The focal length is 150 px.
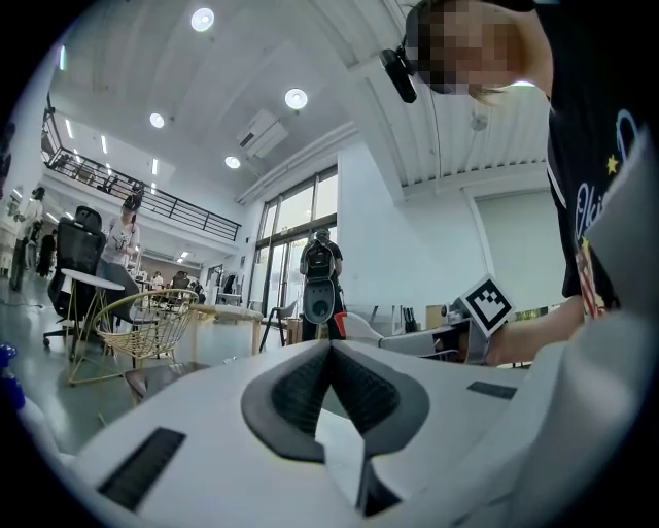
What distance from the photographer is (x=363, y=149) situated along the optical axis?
3152 mm

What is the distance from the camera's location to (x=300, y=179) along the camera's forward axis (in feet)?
15.395

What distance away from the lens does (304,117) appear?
3.230 metres

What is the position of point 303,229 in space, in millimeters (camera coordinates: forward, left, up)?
(3935, 646, 788)

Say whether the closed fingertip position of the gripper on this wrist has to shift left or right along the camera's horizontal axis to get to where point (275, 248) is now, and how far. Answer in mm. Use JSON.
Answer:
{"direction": "left", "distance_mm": 1623}

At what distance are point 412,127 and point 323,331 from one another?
285.4cm

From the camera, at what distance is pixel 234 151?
405.8 centimetres

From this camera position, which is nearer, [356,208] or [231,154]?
[356,208]

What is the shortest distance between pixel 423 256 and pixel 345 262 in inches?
50.01

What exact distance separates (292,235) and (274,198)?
7.807ft

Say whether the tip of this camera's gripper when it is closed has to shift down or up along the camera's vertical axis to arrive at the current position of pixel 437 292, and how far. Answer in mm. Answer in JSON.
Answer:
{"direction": "down", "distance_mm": 387}

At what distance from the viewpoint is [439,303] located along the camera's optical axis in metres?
1.772

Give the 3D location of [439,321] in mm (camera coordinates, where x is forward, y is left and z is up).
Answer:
(1675, -1431, -793)

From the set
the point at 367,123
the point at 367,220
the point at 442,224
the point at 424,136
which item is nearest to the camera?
the point at 367,123

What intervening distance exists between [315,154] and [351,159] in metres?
1.284

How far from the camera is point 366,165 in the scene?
118.03 inches

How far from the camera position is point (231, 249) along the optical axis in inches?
211.50

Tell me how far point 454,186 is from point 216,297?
6537 mm

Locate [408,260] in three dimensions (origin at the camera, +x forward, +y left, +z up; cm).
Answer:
(214.5, -118.5, -0.8)

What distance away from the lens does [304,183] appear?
4.666 m

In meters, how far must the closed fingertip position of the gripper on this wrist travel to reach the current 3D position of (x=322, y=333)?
2.179

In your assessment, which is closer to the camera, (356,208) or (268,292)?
(356,208)

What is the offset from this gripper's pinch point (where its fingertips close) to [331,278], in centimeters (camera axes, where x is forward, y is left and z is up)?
(139.1, -1.9, -13.3)

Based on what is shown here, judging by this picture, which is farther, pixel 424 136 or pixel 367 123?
pixel 424 136

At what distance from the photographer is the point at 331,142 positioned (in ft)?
11.545

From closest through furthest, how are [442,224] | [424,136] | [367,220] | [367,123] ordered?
[367,123] → [424,136] → [442,224] → [367,220]

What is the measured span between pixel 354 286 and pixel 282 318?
4.082 feet
